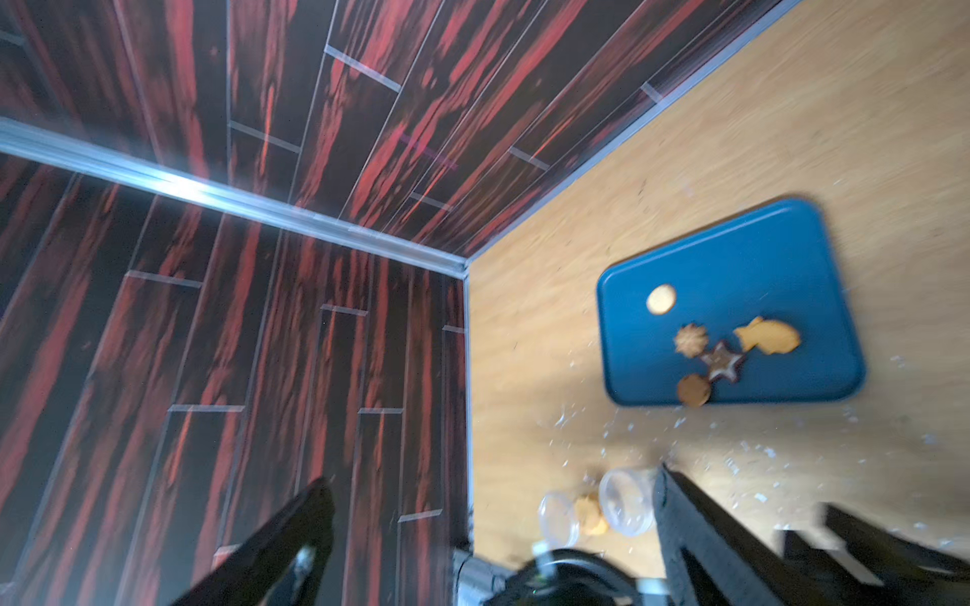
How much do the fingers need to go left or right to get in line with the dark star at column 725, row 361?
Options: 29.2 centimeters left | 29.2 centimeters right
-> 29.2 centimeters right
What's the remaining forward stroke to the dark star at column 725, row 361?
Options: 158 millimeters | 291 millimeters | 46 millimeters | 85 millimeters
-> 291 millimeters
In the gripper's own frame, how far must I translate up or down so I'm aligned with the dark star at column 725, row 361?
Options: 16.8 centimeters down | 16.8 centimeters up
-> 16.8 centimeters down
